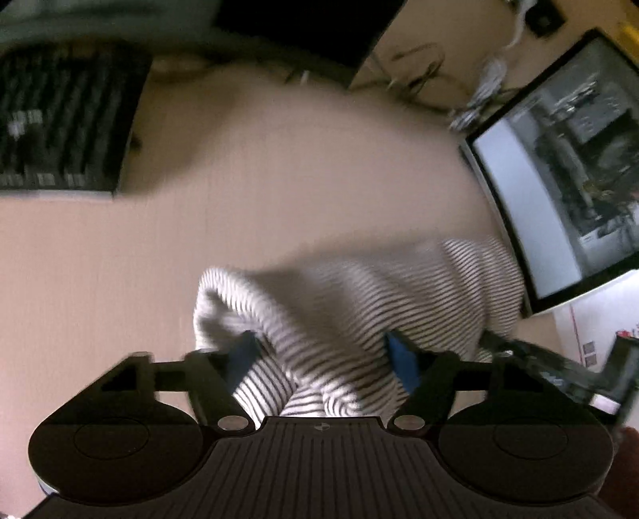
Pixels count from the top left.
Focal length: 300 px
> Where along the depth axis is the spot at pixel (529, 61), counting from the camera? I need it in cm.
39.2
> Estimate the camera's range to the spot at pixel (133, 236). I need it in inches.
8.2
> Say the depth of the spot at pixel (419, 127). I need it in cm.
53.4
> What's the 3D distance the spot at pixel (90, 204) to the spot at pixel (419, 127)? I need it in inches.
22.3
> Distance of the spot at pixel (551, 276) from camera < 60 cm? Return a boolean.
True
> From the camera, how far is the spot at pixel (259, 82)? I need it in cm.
37.8
